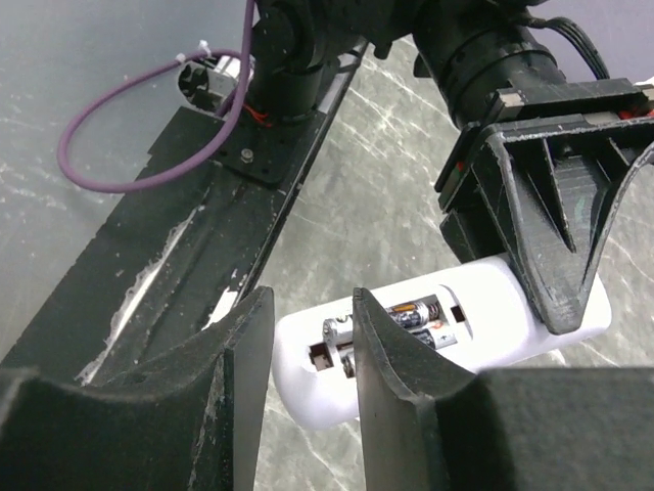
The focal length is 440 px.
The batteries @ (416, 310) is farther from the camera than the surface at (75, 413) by 13.5 cm.
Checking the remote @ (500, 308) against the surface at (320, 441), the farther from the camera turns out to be the surface at (320, 441).
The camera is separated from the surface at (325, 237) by 38.9 cm.
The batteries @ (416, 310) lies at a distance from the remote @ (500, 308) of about 3.3 cm.
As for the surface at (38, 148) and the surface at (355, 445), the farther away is the surface at (38, 148).
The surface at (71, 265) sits 32.0 cm from the camera.
